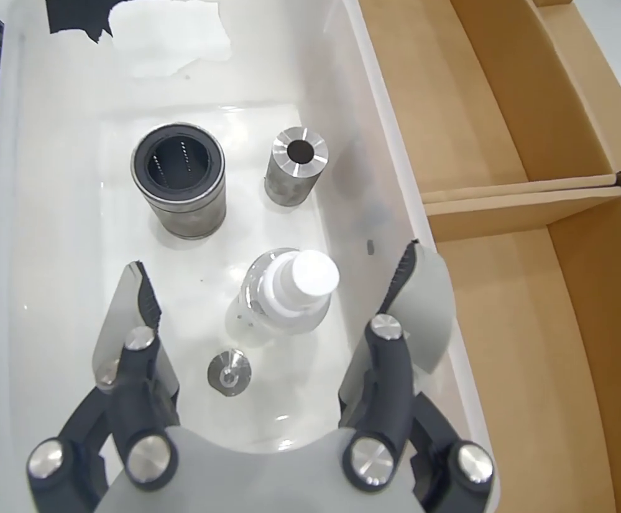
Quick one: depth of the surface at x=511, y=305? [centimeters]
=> It's roughly 26.4 cm from the lens.
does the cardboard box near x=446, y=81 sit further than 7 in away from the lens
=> yes
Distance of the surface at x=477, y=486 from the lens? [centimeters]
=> The depth is 6.9 cm.
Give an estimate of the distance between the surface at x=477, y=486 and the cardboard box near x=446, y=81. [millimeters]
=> Around 347 mm, point to point.
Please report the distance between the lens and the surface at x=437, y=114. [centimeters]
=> Around 29.4 cm.
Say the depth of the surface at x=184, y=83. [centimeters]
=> I'd estimate 21.2 cm.
